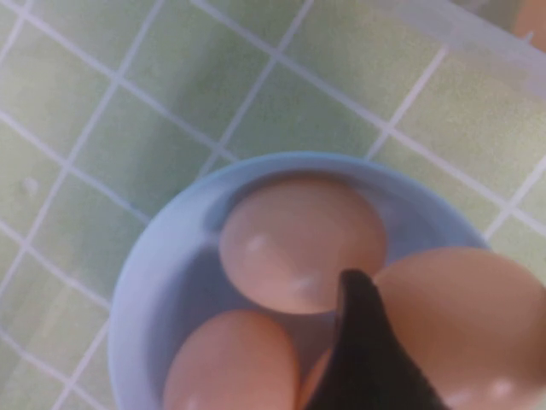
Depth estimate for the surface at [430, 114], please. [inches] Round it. Close to 7 in.
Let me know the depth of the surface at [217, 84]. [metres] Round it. It's 0.19 m away.
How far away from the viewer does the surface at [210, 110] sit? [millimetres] Somewhere near 197 mm.
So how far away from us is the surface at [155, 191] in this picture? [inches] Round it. It's about 8 in away.
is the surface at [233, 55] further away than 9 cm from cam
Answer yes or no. Yes
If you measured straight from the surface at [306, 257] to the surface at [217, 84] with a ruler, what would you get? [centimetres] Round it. Close to 8 cm.
